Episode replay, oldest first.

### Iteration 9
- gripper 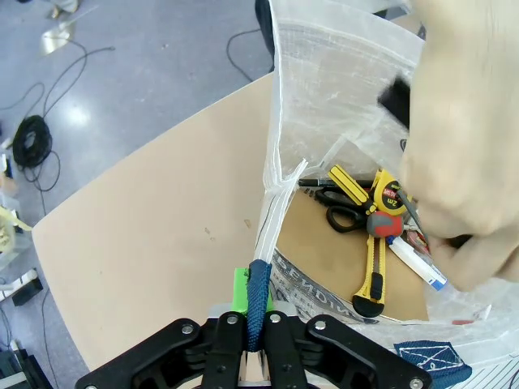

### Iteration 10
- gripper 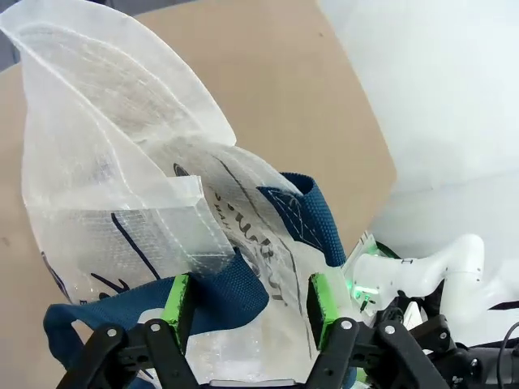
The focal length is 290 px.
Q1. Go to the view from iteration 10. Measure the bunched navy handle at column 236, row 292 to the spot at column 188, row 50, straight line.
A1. Approximately 39.6 cm.

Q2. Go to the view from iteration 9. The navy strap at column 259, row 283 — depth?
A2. The depth is 12.1 cm.

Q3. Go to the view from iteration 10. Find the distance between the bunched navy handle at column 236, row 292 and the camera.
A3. The camera is 13.4 cm from the bunched navy handle at column 236, row 292.

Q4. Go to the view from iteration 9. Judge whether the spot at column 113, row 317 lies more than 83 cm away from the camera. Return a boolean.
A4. false

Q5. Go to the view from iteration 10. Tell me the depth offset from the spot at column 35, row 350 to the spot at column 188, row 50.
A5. About 16.1 cm further away.

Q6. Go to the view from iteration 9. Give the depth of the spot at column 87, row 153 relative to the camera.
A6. It's roughly 141.8 cm from the lens.

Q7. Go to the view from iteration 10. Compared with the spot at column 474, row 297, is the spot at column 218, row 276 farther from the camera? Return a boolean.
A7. false

